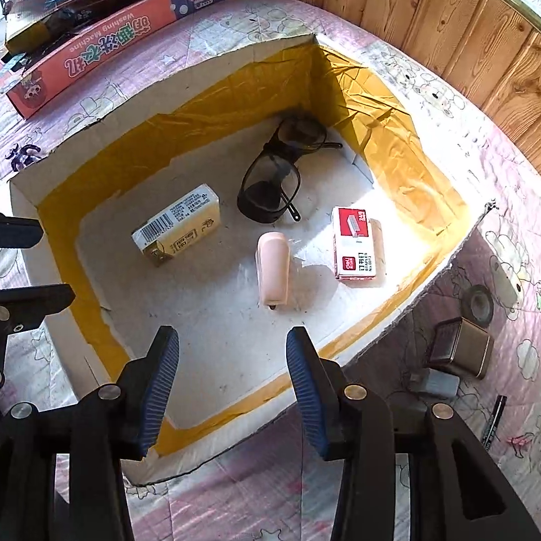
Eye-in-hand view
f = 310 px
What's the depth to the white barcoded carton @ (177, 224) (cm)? 23.6 cm.
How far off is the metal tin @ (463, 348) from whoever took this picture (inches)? 8.0 in.
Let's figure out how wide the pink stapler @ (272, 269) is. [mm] 27 mm.
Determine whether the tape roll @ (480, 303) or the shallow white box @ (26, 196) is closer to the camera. The shallow white box.
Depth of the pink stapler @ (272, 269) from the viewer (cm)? 24.5 cm.
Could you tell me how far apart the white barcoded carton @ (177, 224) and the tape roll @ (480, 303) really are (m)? 0.332 m.
